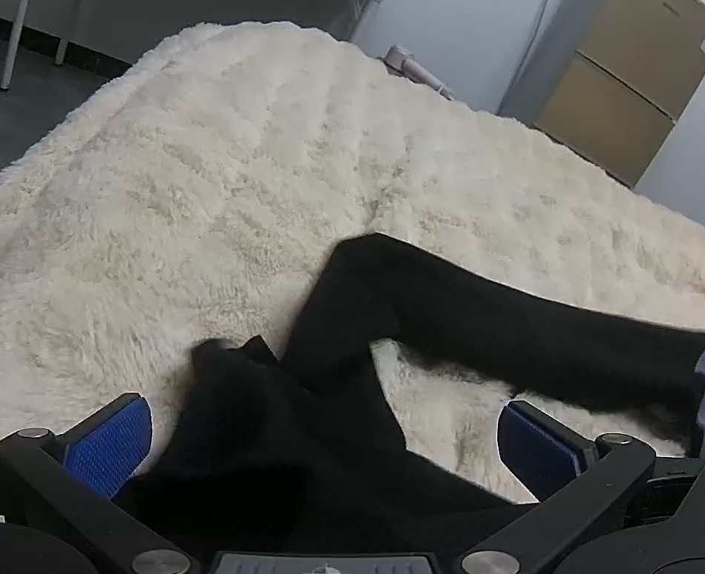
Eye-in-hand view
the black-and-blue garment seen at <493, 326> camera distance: 32.5 centimeters
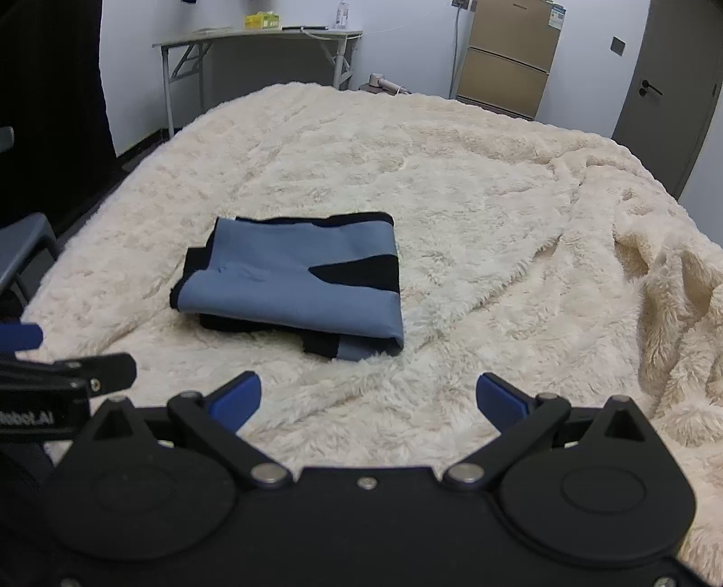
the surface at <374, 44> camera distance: 137.7 centimeters
